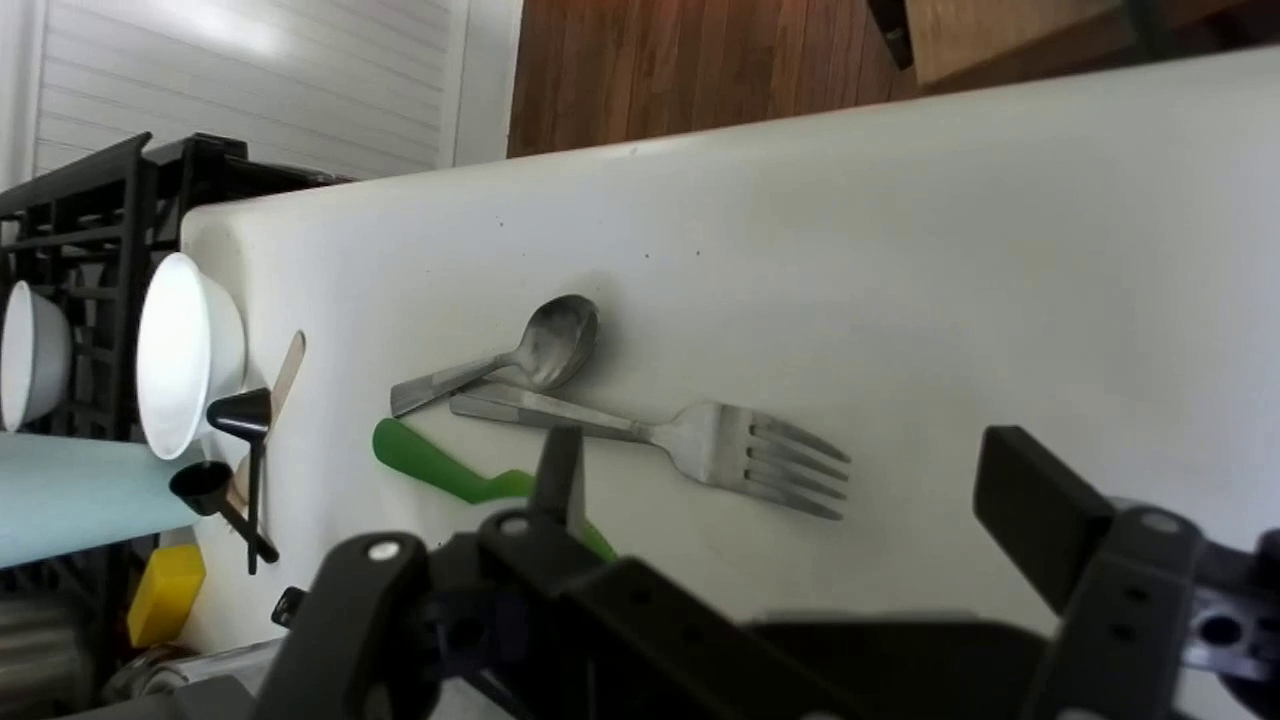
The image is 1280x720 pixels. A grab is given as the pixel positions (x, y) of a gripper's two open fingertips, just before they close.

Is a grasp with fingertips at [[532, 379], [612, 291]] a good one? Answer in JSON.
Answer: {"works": false, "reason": "slips"}

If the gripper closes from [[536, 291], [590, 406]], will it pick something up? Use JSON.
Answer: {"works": true}

